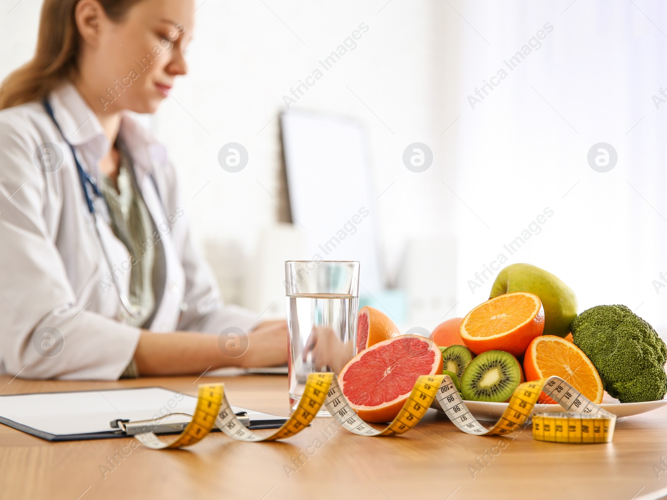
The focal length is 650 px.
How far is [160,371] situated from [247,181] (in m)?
2.64

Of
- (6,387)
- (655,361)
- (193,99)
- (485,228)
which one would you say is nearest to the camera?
(655,361)

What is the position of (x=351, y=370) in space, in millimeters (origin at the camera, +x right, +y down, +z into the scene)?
(22, 151, 809)

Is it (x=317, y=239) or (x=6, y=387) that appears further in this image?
(x=317, y=239)

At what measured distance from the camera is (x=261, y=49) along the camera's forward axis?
3.98 m

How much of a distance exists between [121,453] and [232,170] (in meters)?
3.27

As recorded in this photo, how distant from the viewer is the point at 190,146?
11.8ft

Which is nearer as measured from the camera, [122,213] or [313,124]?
[122,213]

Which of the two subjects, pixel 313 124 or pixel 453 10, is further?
pixel 453 10

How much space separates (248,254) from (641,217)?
2173 mm

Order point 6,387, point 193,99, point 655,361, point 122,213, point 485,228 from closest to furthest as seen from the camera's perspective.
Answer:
point 655,361 < point 6,387 < point 122,213 < point 193,99 < point 485,228

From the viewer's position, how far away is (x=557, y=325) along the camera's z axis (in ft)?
2.84

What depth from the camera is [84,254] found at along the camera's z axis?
159 cm

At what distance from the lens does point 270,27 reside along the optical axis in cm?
404

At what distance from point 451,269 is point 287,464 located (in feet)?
13.2

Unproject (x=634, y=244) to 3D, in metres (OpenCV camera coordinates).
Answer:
(1.58, -0.03, 3.42)

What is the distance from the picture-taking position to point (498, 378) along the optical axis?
2.53ft

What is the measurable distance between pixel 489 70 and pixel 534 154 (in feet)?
3.00

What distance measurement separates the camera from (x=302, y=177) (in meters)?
4.07

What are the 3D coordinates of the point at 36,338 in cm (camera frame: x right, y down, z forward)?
(-60, 18, 130)

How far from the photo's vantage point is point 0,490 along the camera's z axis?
1.63ft

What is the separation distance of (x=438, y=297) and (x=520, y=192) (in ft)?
3.01

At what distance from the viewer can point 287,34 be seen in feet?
13.6
